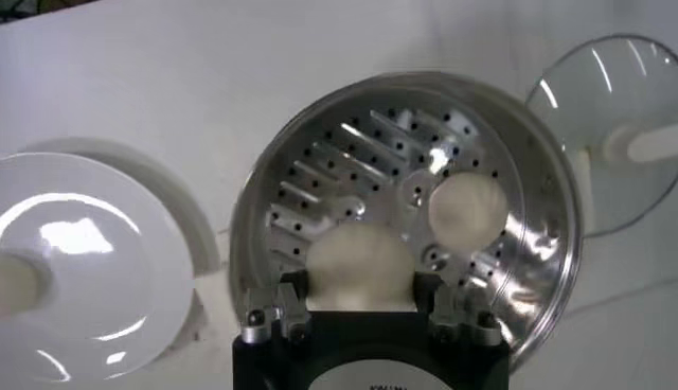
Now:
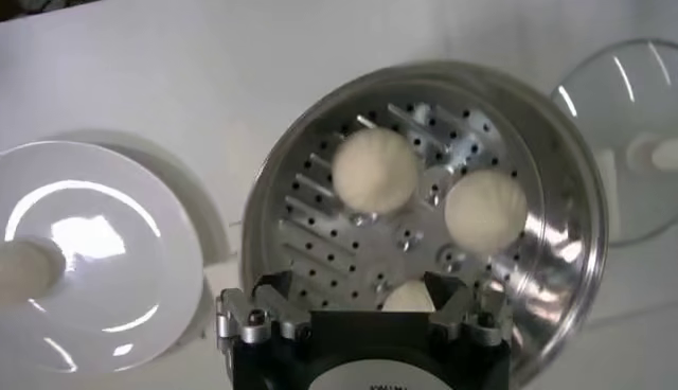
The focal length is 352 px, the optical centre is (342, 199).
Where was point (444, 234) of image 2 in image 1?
[428, 235]
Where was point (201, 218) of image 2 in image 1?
[189, 224]
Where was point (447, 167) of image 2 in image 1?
[430, 170]
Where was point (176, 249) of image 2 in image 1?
[165, 256]
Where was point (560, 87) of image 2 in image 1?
[542, 80]
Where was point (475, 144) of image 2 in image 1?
[456, 147]
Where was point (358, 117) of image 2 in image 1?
[342, 124]
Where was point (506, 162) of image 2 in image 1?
[487, 163]
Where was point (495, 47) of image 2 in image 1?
[475, 45]
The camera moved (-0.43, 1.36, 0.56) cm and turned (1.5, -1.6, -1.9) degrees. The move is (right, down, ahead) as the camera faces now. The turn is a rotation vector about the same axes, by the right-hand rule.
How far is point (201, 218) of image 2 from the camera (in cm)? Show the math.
Match in image 1: (189, 224)
Lens distortion: small
Without the rotation = (189, 224) rotated by (-1.5, 1.6, 1.9) degrees = (199, 228)
Disparity in y = 228 - 218 = 10 px
Pixels from centre = 228 - 199 = 29 px
Depth = (focal length × move down - pixels from centre × move ahead) / disparity = (352 × 1.36 - 29 × 0.56) / 10 = (478.72 - 16.24) / 10 = 462.48 / 10 = 46.2 cm
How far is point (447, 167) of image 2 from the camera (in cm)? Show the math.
Match in image 1: (430, 170)
Lens distortion: small
Without the rotation = (430, 170) rotated by (-1.5, 1.6, 1.9) degrees = (441, 182)
Disparity in y = 182 - 167 = 15 px
Pixels from centre = 182 - 199 = -17 px
Depth = (focal length × move down - pixels from centre × move ahead) / disparity = (352 × 1.36 - (-17) × 0.56) / 15 = (478.72 - (-9.52)) / 15 = 488.24 / 15 = 32.5 cm
